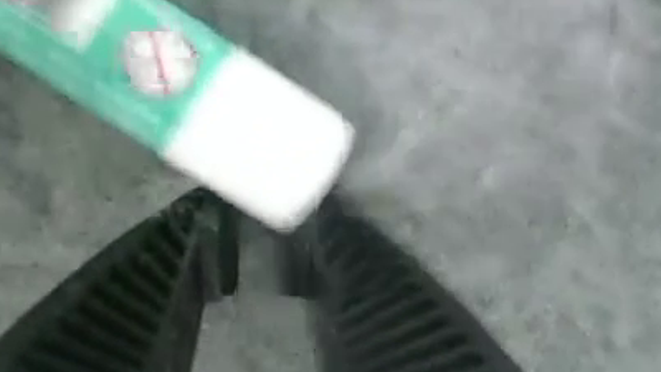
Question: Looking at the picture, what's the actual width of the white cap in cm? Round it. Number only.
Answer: 2

